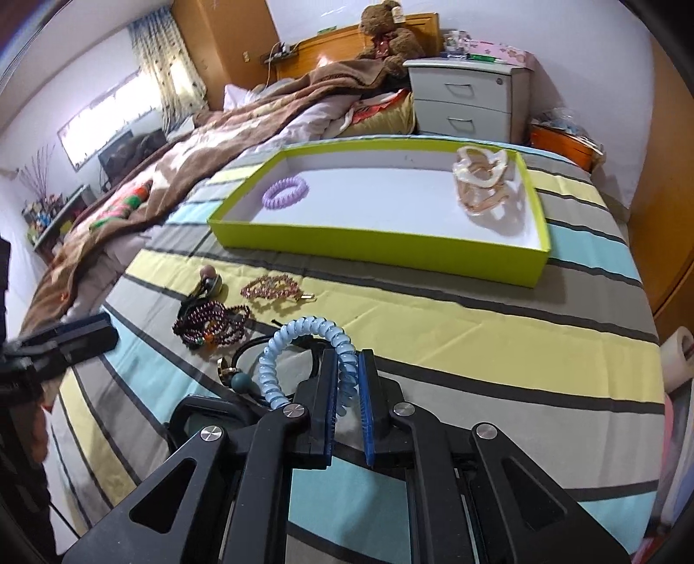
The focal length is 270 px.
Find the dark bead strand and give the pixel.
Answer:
[213,326]

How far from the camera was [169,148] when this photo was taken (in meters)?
1.37

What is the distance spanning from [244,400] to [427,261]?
5.65 inches

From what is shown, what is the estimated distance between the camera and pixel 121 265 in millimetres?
493

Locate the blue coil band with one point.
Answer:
(304, 330)

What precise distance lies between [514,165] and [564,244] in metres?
0.10

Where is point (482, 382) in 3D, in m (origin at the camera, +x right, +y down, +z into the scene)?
(0.071, 0.047, 0.120)

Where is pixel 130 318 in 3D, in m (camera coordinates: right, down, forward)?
(-0.234, 0.029, 0.221)

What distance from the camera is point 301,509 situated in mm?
98

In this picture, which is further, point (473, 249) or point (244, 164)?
point (244, 164)

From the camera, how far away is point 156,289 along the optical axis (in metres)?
0.24

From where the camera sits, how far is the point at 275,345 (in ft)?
0.44

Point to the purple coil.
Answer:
(285, 192)

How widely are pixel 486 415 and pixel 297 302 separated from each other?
0.452 feet

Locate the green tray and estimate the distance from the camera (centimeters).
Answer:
(382, 254), 17.5 centimeters

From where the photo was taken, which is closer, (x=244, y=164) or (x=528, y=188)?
(x=528, y=188)

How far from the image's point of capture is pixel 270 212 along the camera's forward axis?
0.26 meters

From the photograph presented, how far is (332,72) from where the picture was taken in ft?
2.82

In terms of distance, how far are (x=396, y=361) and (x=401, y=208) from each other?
0.451 feet

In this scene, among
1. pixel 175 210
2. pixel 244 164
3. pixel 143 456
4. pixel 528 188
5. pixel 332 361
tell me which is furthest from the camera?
pixel 175 210

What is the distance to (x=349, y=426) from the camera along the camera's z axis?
0.12 meters
